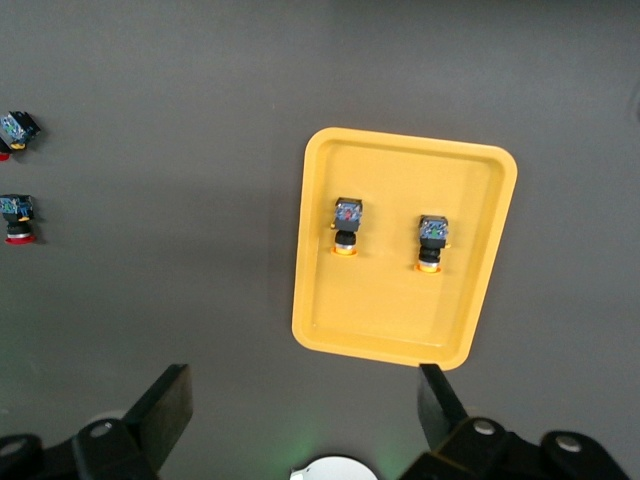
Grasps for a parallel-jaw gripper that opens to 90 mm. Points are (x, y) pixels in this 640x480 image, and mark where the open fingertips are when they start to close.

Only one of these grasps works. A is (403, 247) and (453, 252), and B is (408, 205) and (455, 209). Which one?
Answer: A

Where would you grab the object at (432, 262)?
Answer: [[409, 239], [450, 243]]

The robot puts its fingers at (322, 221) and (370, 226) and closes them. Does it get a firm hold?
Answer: Yes

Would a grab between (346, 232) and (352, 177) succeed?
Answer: No

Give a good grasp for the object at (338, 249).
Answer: [[325, 222], [367, 226]]

